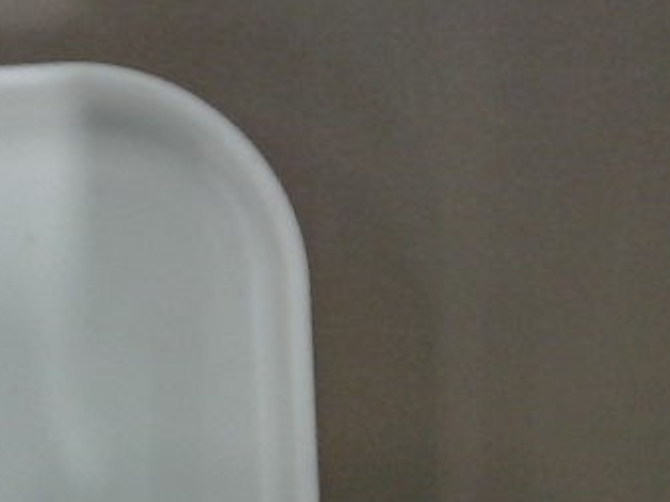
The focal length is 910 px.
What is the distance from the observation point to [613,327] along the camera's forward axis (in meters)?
0.154

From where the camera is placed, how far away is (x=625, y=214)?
0.152m

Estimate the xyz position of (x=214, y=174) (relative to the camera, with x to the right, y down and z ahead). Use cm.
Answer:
(-2.0, -1.2, 14.7)

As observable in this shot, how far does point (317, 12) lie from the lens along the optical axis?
146 mm

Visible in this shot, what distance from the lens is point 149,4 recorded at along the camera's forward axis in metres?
0.144

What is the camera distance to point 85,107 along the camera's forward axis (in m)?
0.146

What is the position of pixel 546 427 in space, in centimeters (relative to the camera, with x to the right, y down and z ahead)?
(3.5, 2.9, 15.6)

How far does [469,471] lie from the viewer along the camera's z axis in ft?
0.513

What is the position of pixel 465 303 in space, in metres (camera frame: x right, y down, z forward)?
(0.021, 0.008, 0.153)

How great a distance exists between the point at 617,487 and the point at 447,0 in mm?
85

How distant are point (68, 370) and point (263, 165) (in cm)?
4.8

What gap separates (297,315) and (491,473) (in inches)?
1.64

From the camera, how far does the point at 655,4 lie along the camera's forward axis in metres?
0.148

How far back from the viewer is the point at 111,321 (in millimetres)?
150

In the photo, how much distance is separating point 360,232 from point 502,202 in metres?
0.023

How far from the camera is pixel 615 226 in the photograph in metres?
0.152

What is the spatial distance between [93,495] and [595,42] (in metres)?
0.111

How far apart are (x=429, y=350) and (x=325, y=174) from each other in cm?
3.4
